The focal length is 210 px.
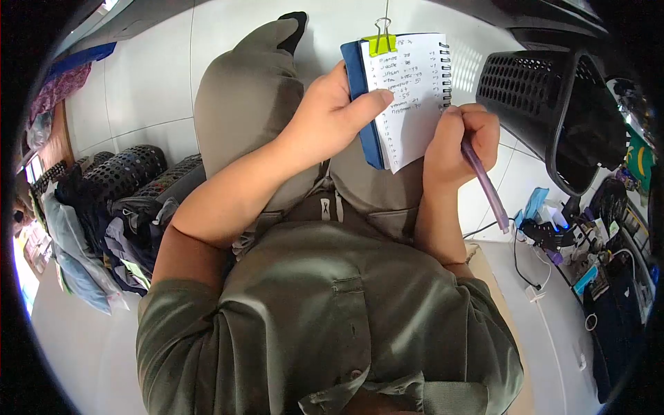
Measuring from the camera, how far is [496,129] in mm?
133

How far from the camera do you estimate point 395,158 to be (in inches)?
8.04

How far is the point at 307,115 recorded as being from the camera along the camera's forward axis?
15.9 cm

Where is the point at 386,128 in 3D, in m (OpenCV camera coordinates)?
(0.043, -0.079, 0.183)

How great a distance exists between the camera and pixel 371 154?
206 mm

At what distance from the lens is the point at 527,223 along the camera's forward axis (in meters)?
0.777

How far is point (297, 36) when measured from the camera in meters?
0.386

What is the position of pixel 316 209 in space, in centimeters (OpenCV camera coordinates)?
(-3.3, -0.7, 29.3)

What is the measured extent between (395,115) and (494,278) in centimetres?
91.1

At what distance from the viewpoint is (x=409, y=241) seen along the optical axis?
32.5cm

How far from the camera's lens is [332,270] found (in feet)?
0.641

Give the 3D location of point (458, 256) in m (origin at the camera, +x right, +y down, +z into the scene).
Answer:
(0.181, 0.065, 0.285)

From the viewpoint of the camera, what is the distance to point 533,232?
2.515 feet
